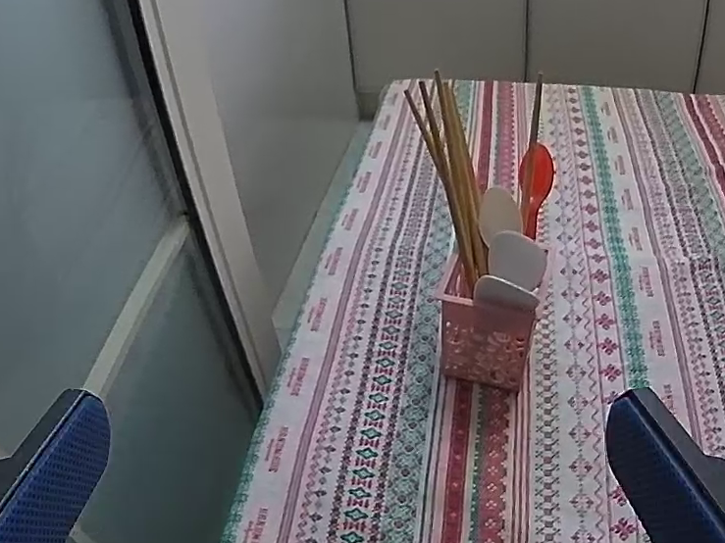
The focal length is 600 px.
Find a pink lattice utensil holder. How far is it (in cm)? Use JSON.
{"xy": [486, 341], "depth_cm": 44.4}
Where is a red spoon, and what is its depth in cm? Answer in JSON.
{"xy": [535, 165], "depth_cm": 43.8}
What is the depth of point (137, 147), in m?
0.42
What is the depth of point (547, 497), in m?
0.40
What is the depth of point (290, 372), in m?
0.50
